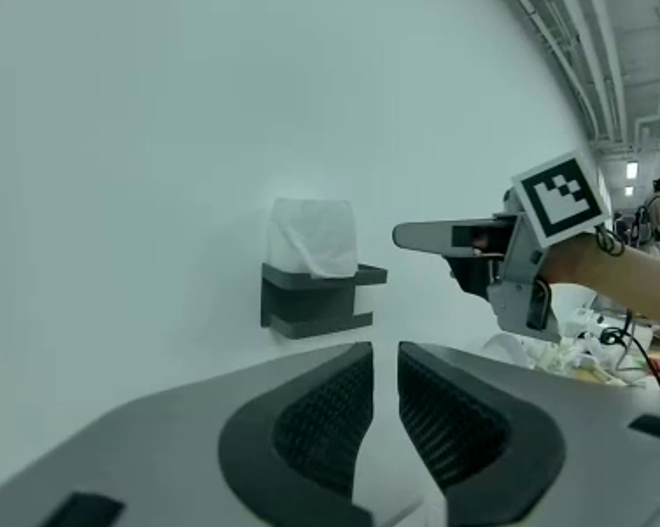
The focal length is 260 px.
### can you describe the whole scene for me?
a pair of dark, textured gripper jaws points toward a pale wall with a dark holder that has a white, papery item in it. on the right, an arm holds another gripper with a black and white square marker on it. behind that there's a cluttered area with cables, and pipes run along the ceiling.

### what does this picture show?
a dark holder on a pale wall with something white and papery in it, with gripper jaws in the foreground and another hand-held gripper on the right.

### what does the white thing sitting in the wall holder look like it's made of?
paper or thin tissue

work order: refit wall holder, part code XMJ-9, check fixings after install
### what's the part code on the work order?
XMJ-9

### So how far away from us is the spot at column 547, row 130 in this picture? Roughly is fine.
1.09 metres

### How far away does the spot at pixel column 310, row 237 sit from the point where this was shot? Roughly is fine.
0.34 metres

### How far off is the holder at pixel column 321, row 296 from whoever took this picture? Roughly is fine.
0.45 metres

